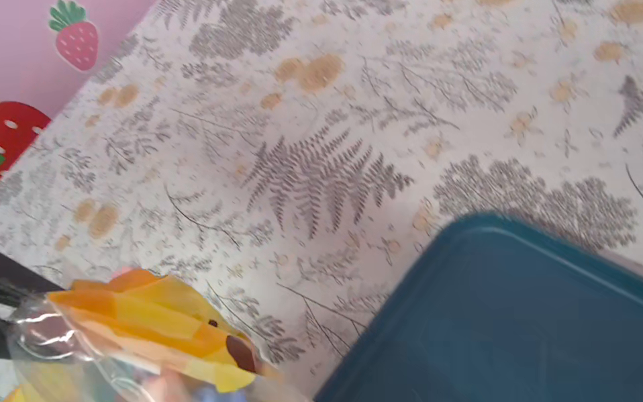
Find the distance between the spot at pixel (145, 153) and the camera.
=> approx. 497 mm
So how much further back is the spot at pixel (310, 34) than the spot at pixel (412, 334), then?
=> approx. 211 mm
In terms of depth, which comes first from the camera: the spot at pixel (629, 365) or the spot at pixel (433, 66)?
=> the spot at pixel (629, 365)
Work out how far the spot at pixel (310, 34) is from the spot at pixel (433, 66).
=> approx. 155 mm
